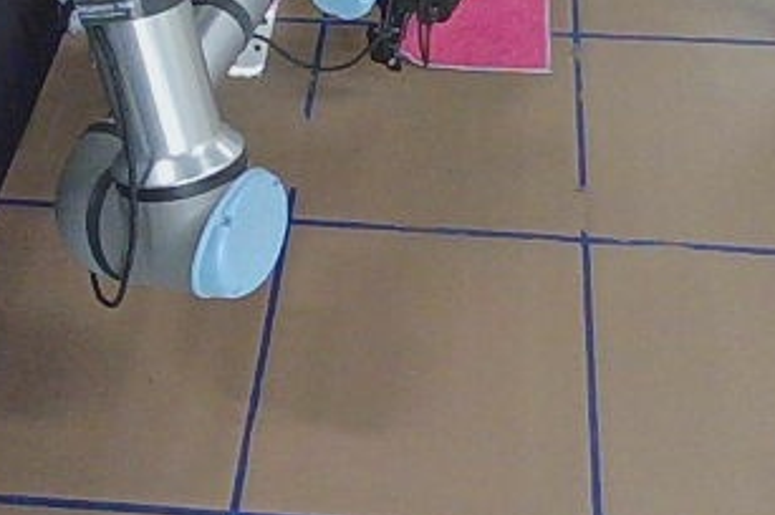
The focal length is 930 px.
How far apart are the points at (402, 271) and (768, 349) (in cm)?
46.5
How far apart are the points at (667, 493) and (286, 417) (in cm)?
44.1
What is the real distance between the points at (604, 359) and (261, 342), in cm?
42.1
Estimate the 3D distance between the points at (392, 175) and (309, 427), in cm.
39.3
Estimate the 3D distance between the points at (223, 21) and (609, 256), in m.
0.57
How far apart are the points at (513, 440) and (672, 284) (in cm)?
30.7
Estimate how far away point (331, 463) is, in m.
1.06
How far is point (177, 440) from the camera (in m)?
1.07
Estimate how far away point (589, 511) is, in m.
1.03
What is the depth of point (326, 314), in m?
1.17
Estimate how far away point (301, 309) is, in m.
1.18
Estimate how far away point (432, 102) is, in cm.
138.4
